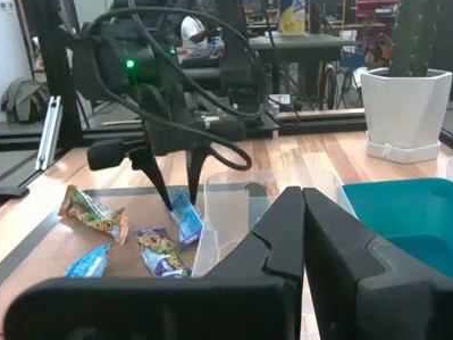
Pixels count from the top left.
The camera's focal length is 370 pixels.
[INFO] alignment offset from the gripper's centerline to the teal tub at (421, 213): Right by 16.3 centimetres, down by 16.6 centimetres.
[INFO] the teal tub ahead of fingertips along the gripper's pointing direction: 25.6 centimetres.
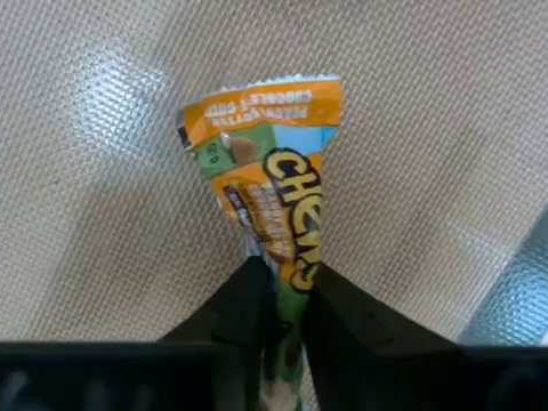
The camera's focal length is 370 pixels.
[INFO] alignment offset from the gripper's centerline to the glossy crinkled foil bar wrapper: Left by 0.8 centimetres, up by 4.4 centimetres.
